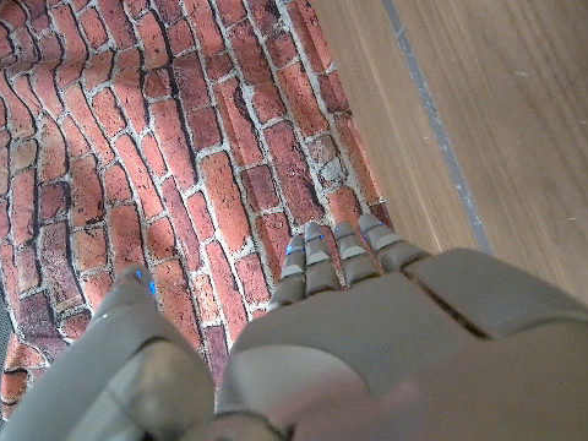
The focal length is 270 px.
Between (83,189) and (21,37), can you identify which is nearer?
(83,189)

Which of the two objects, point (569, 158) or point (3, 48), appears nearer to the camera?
point (569, 158)

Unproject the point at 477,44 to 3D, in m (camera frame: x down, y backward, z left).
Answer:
(-0.108, -0.195, -0.122)

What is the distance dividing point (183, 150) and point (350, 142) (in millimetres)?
329

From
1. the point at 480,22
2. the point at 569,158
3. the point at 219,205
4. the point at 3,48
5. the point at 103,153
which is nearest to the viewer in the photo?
the point at 569,158

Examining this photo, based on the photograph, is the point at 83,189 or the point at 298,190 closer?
the point at 298,190

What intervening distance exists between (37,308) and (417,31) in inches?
28.94

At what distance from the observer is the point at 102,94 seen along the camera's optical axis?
58.0cm

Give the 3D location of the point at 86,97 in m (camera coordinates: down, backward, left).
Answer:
(-0.254, -0.588, 0.468)

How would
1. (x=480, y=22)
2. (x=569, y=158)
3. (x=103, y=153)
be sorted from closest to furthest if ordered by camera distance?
(x=569, y=158), (x=480, y=22), (x=103, y=153)

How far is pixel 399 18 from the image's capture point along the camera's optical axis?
27.4 centimetres

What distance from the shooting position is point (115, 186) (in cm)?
60.8

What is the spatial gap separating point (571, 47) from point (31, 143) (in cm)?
94.9

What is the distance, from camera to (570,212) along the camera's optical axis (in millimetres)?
169

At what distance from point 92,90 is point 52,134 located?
0.617ft

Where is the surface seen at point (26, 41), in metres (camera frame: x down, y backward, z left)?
(-0.447, -0.701, 0.727)

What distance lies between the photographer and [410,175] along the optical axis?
0.368m

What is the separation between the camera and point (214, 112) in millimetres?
548

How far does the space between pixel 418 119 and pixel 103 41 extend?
802mm

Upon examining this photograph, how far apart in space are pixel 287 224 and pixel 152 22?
0.595 m

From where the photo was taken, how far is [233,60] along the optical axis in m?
0.595

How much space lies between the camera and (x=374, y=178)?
53.1 centimetres

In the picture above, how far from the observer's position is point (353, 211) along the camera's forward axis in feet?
1.662
